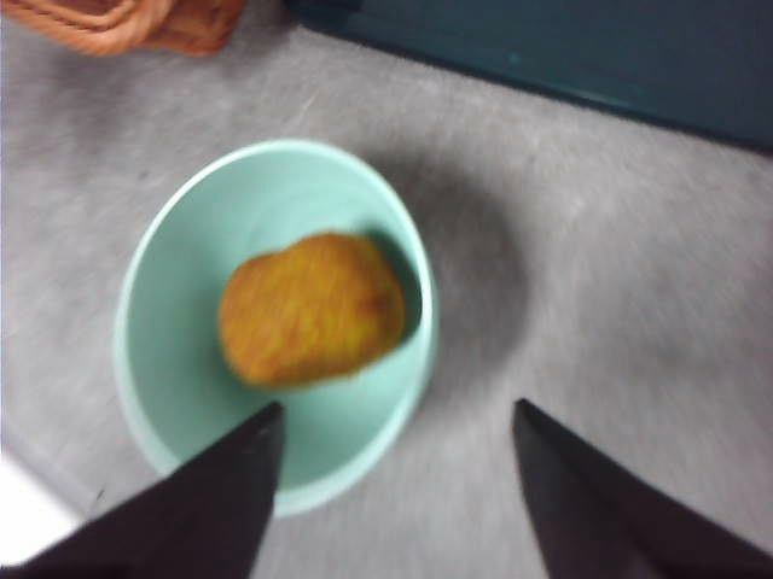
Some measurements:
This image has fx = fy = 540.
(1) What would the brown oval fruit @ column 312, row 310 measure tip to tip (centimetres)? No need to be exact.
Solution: Roughly 7 cm
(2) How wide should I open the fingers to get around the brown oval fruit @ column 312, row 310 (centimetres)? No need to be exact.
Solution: Roughly 5 cm
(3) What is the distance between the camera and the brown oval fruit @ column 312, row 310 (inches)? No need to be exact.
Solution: Roughly 7 in
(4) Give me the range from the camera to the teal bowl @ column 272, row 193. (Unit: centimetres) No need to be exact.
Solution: Roughly 21 cm
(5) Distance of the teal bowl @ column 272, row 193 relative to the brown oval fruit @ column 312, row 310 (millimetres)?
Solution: Roughly 56 mm
